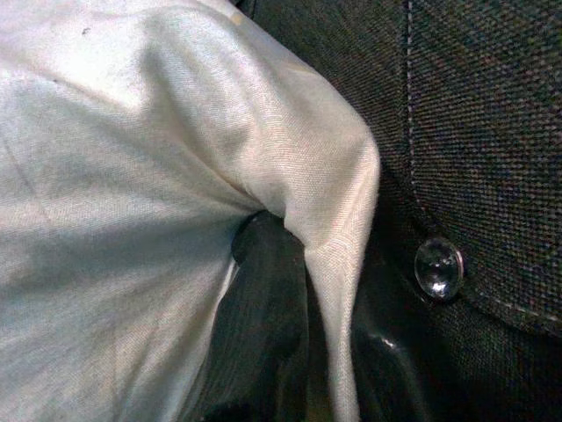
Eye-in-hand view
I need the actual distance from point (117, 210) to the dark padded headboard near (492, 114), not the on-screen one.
72mm

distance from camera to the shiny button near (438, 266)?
76mm

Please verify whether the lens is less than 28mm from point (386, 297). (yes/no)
no

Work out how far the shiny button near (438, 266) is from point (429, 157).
23mm

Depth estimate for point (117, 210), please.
72mm

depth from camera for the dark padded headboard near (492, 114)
62mm

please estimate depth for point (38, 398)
71mm

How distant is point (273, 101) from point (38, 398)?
75mm

